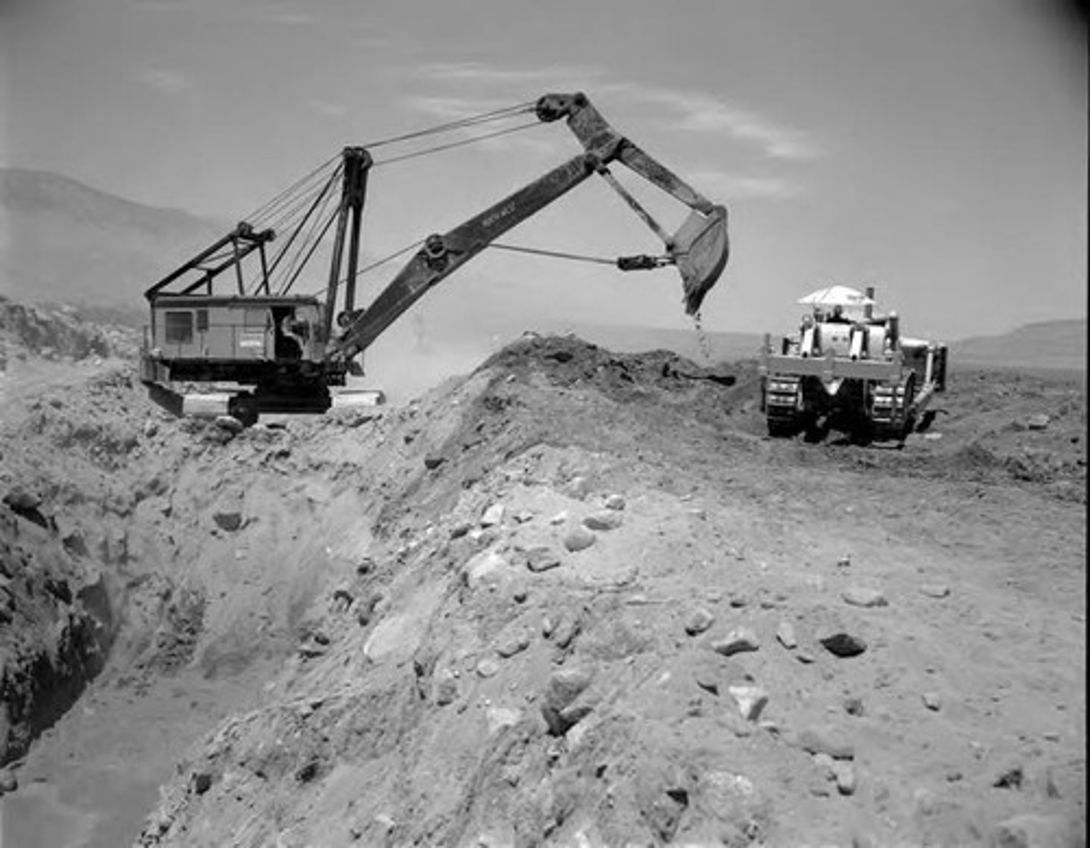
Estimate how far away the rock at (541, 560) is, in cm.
914.1
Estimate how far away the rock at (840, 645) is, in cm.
694.5
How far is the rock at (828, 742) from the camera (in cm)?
611.7
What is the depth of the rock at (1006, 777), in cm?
550.4
